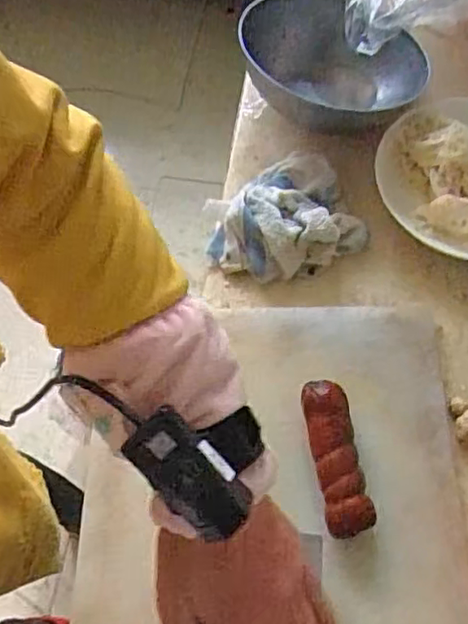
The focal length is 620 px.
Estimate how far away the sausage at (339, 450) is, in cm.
49.7
